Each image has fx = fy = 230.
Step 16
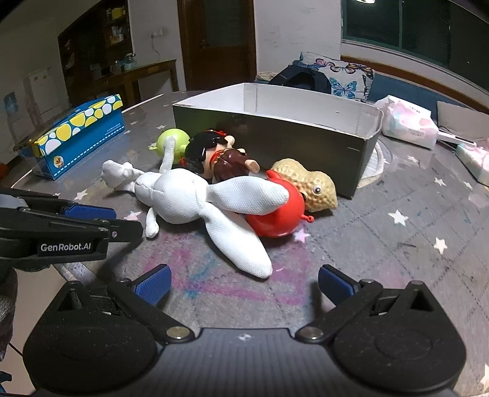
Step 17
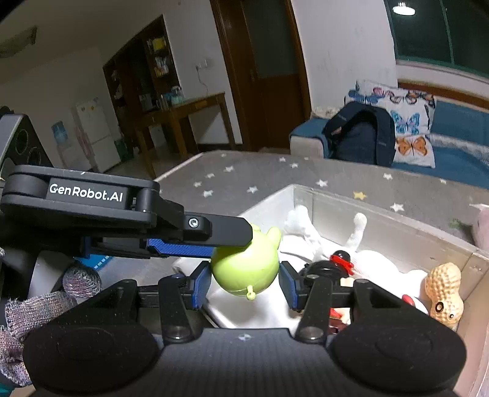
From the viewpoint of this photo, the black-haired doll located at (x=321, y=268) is 19.7 cm away.
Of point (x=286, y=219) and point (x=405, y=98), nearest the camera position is point (x=286, y=219).
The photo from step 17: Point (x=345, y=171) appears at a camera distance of 45.7 cm.
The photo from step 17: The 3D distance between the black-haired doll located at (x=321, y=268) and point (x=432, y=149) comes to 157.4 cm.
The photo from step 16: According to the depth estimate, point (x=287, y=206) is 17.0 cm from the camera.
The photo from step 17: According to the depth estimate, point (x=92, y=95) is 326.9 cm from the camera.
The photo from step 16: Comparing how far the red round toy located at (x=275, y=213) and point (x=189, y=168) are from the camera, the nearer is the red round toy located at (x=275, y=213).
